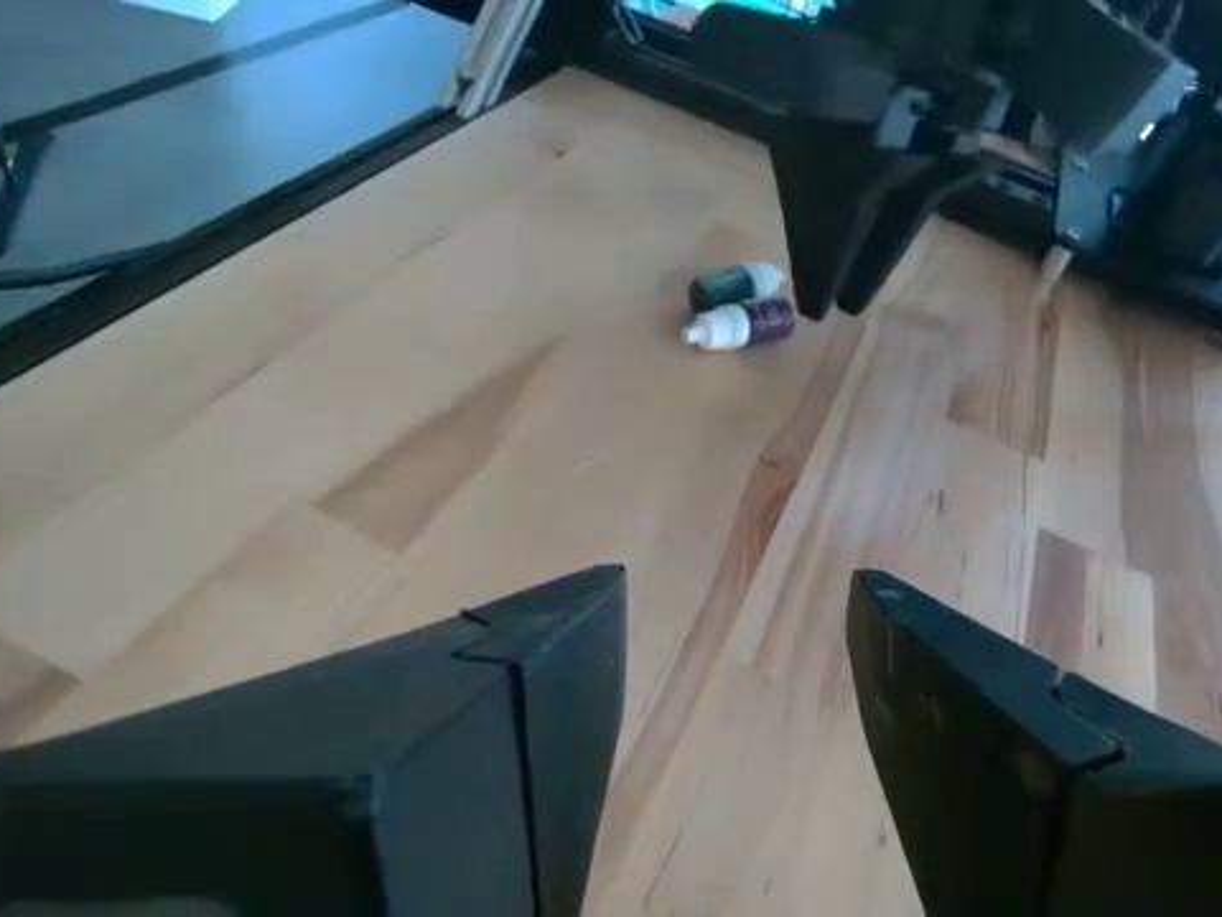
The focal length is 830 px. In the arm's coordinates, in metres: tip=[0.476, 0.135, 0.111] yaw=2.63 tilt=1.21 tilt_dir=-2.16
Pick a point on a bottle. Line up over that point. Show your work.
Bottle: pixel (737, 327)
Spot straight below the gripper: (613, 912)
Error right in the image ≈ 0.035 m
Error up in the image ≈ 0.212 m
Image right, in the arm's axes = (cos(yaw), sin(yaw)) = (cos(2.63), sin(2.63)) = (-0.872, 0.490)
Image up, in the arm's axes = (-sin(yaw), cos(yaw)) = (-0.490, -0.872)
Move = error right × image right + error up × image up = 0.035 × (-0.872, 0.490) + 0.212 × (-0.490, -0.872) = (-0.134, -0.168) m
Goal = tip + move = (0.476, 0.135) + (-0.134, -0.168) = (0.342, -0.033) m
Distance to move = √((-0.134)² + (-0.168)²) = 0.215 m
Lined up to begin with (within 0.02 m)? 0.215 ≥ 0.02, so no
